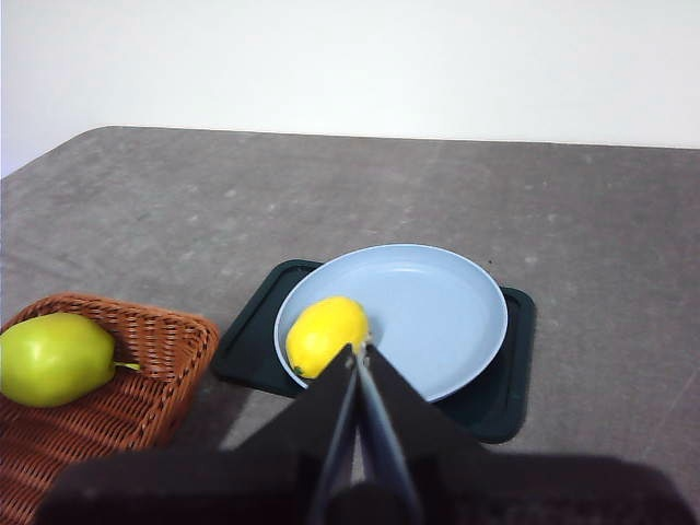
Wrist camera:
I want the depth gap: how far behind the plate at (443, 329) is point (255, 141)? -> ~40.7 centimetres.
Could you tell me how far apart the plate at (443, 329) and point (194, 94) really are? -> ~67.1 centimetres.
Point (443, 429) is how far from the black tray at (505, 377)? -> ~32.9 centimetres.
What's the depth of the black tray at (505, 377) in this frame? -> ~39.2 centimetres.
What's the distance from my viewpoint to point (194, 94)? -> ~86.9 centimetres.
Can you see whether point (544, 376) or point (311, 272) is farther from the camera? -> Point (311, 272).
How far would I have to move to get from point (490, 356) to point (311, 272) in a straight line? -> ~19.3 centimetres.
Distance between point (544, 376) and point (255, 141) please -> ~62.0 centimetres.
